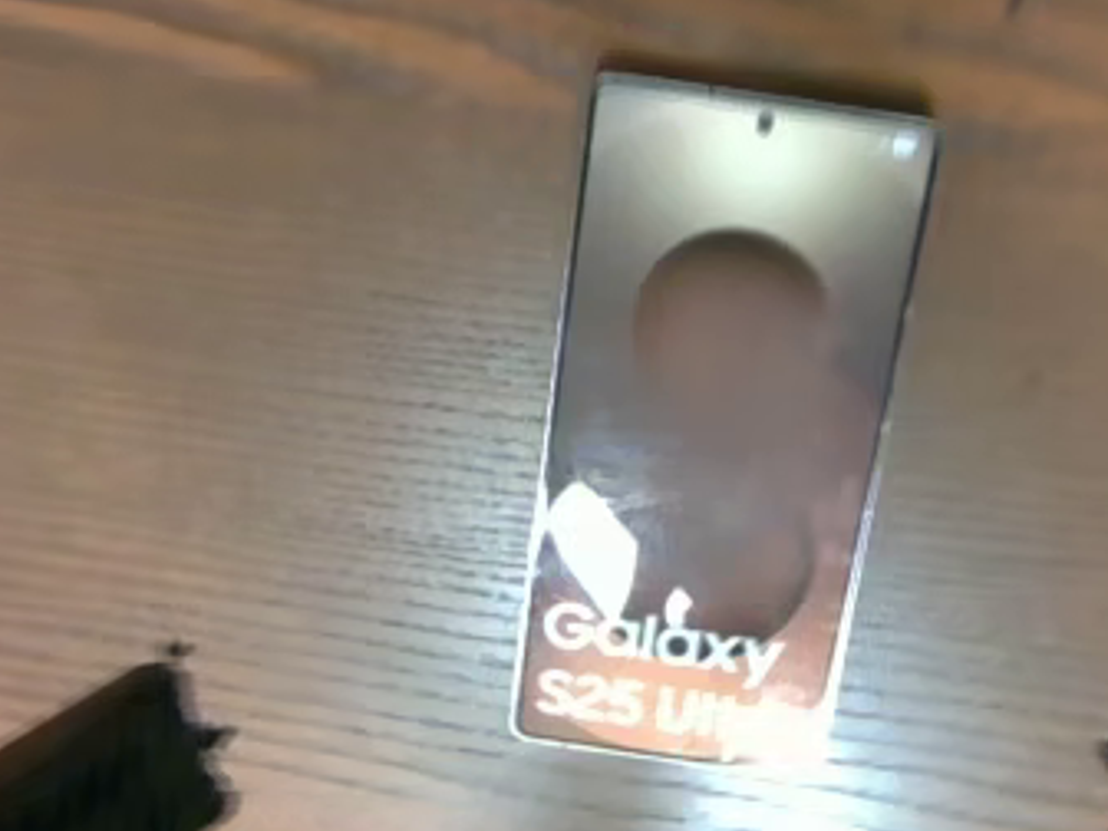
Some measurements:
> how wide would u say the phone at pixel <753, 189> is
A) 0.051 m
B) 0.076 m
B
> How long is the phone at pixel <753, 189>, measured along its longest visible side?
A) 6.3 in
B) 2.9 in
A
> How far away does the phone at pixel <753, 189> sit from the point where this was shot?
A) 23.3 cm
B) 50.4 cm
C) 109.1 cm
A
